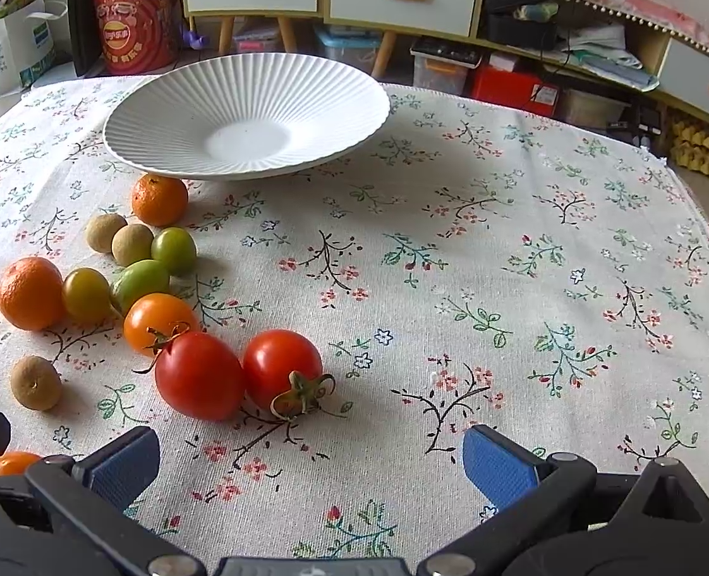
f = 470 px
> Which has the larger distance to the camera, the surface at (560, 111) or the surface at (242, 189)?
surface at (560, 111)
> How far off is the surface at (323, 116) from whoever took this picture (millimeters)?
352
> depth from camera for the surface at (442, 377)
Use millimeters.
225
> I need to know: is the surface at (481, 86) nearer the camera than the surface at (580, 312) is?
nope
> How far off is the surface at (685, 397) from whoever took this picture (millimeters)?
222
> How far apart, point to point, are the surface at (685, 397) and the surface at (323, 116) (millimeters)?
321
